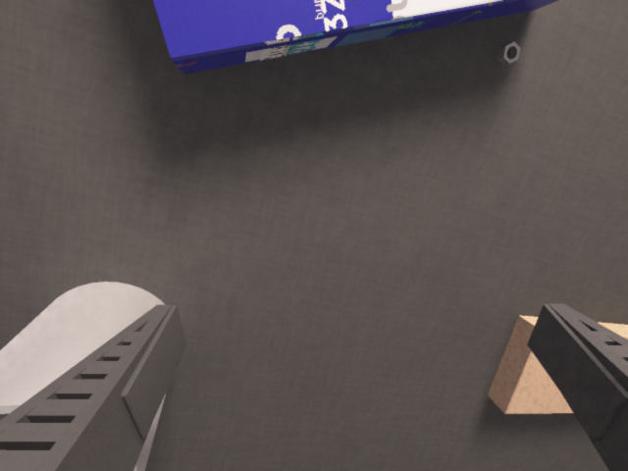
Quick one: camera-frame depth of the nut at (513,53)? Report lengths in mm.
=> 190 mm
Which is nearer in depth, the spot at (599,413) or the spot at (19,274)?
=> the spot at (599,413)
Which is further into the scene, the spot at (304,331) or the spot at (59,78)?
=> the spot at (304,331)
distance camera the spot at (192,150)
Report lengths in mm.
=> 171 mm
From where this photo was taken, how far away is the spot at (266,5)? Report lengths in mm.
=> 132 mm
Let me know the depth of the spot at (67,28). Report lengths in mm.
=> 146 mm
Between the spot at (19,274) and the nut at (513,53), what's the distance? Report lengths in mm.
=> 292 mm
